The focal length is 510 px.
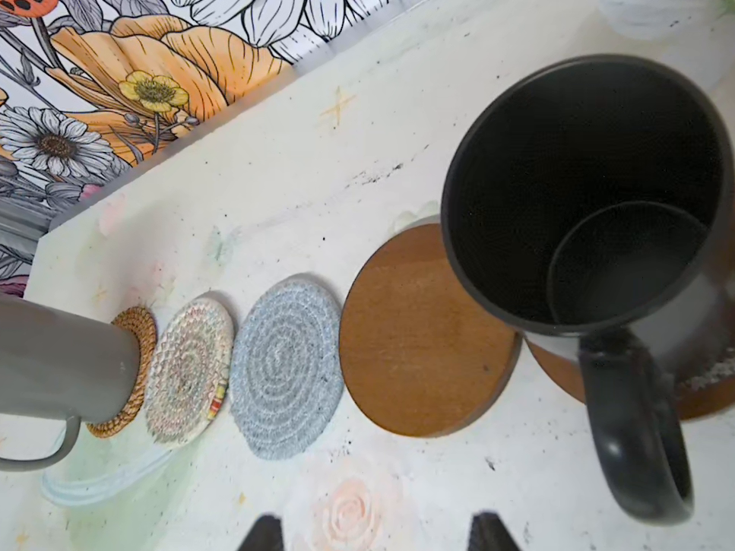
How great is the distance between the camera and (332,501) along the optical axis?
29.2cm

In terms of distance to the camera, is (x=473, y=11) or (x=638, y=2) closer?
(x=638, y=2)

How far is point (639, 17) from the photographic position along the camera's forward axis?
26.2 centimetres

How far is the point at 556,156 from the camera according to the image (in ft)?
0.628

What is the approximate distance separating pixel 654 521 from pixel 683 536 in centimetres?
6.7

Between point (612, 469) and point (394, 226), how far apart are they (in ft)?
0.679

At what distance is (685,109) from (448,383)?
0.158 meters

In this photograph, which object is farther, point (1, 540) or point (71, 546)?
point (1, 540)

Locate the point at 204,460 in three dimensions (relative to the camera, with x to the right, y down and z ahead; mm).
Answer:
(-113, 120, 365)

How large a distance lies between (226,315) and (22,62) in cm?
32.5

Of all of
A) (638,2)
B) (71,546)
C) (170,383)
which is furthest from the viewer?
(71,546)

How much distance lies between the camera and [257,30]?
1.466ft

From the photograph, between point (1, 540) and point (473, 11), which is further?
point (1, 540)

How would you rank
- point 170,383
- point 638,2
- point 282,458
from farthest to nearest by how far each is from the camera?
point 170,383 → point 282,458 → point 638,2

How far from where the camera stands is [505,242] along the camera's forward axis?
0.642 ft

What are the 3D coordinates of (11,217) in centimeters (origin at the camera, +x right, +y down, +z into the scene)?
(-49.2, -7.7, 71.1)

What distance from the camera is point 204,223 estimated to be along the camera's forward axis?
0.458 metres

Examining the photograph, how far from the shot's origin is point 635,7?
0.871 ft

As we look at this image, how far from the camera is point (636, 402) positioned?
134mm

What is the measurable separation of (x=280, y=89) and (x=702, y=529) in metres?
0.405

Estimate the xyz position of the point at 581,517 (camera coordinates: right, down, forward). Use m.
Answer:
(0.089, 0.093, 0.216)

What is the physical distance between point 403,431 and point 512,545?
7.24 inches

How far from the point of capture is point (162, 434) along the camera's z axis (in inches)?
15.27
